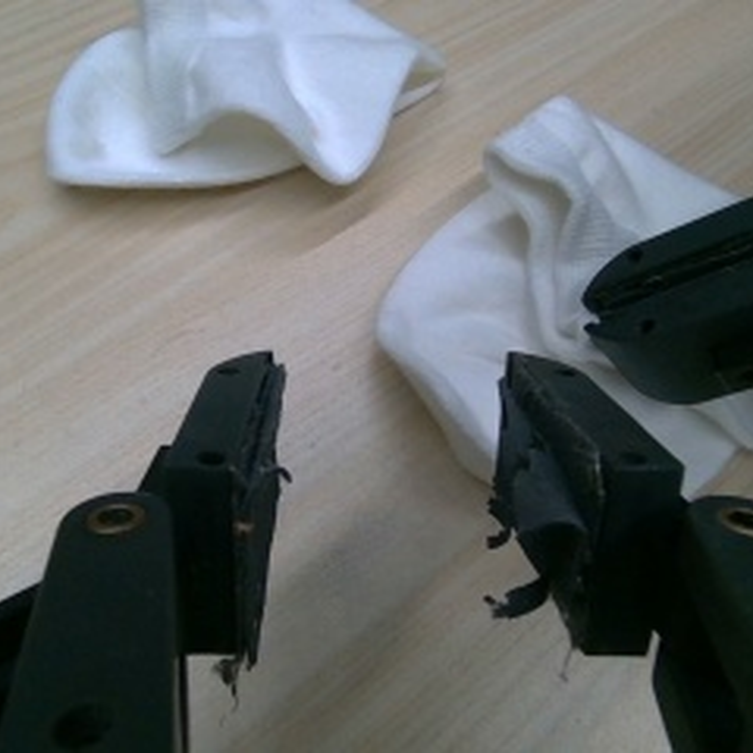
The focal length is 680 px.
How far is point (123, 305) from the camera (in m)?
0.155
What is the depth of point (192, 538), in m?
0.066
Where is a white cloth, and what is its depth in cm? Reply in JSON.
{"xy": [224, 92], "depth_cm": 15.5}
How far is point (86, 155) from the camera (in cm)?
16.5
